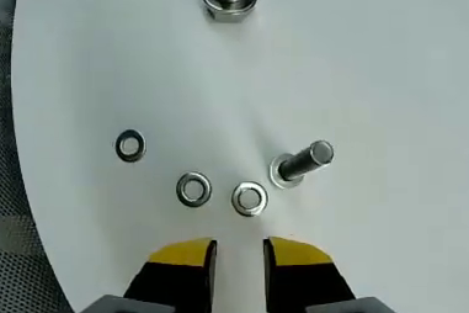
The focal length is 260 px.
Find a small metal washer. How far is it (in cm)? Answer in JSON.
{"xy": [243, 187], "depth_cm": 14.4}
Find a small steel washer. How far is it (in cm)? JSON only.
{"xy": [131, 133], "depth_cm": 15.1}
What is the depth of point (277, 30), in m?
0.175
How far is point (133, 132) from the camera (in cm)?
15.1
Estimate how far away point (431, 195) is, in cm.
14.3
